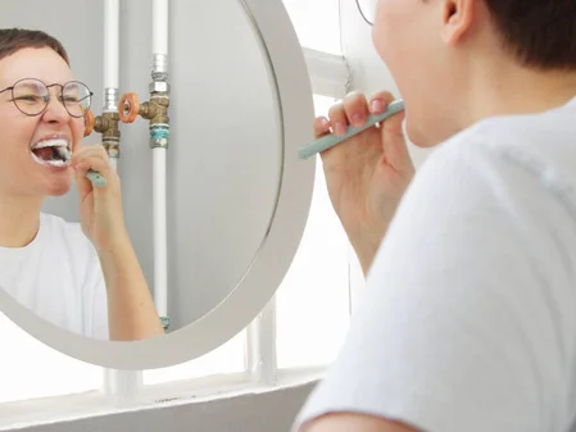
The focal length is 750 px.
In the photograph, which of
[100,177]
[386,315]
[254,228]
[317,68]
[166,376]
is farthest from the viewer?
[317,68]

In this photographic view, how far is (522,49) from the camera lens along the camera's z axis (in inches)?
17.6

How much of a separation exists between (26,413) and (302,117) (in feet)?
1.58

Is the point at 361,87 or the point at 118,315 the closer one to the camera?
the point at 118,315

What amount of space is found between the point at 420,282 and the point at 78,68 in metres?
0.56

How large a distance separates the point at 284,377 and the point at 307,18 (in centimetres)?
63

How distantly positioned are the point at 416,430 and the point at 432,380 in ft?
0.06

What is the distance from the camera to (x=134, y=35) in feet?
2.61

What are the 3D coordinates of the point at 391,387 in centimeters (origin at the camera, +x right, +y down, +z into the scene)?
(4, 6, 28)

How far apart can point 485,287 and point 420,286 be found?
2cm

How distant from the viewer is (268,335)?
125cm

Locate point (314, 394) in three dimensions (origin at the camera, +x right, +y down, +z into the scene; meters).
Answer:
(0.01, 0.07, 0.31)

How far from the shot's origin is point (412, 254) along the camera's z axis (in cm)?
30

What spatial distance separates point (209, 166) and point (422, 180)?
57 cm

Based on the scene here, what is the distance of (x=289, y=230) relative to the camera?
94 cm

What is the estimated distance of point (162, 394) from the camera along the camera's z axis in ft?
3.40

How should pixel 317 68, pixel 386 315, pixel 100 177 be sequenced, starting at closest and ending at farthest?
1. pixel 386 315
2. pixel 100 177
3. pixel 317 68

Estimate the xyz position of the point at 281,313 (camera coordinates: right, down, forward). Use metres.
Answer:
(-0.01, 0.17, 1.31)

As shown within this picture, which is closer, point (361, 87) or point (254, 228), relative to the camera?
point (254, 228)

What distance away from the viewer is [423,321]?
0.92 feet

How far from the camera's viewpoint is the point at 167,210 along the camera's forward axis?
824mm

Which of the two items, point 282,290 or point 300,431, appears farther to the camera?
point 282,290

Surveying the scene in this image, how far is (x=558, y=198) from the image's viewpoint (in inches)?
11.8
